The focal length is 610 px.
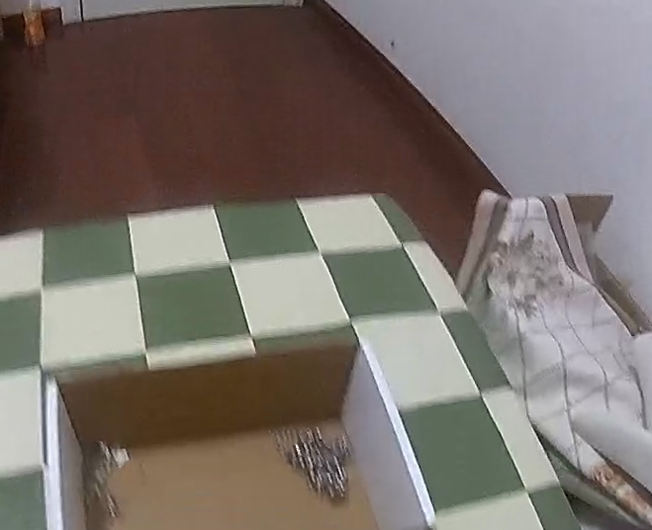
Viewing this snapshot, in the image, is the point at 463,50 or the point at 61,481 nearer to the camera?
the point at 61,481

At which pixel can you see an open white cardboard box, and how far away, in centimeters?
(399, 470), 29.9 centimeters

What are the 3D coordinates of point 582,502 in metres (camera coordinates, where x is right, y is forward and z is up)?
(0.367, 0.747, -0.311)

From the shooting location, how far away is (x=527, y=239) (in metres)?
0.845

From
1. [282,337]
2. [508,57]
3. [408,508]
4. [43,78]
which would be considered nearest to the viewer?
[408,508]

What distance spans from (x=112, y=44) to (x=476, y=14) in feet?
4.020

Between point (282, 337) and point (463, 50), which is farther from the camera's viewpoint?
point (463, 50)

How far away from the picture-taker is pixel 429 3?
151.6cm

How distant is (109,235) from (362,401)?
0.894 ft

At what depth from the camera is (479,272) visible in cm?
87.3

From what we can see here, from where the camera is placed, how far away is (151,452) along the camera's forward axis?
34.7 centimetres

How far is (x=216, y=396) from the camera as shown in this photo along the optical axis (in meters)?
0.341

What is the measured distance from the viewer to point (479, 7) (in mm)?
1316

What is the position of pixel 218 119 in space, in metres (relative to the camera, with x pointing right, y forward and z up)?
(-0.272, 1.556, 0.392)

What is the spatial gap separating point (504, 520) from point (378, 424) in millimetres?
113

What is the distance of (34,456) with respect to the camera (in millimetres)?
333

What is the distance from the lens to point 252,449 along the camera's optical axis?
14.19 inches

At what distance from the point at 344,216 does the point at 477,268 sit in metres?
0.390
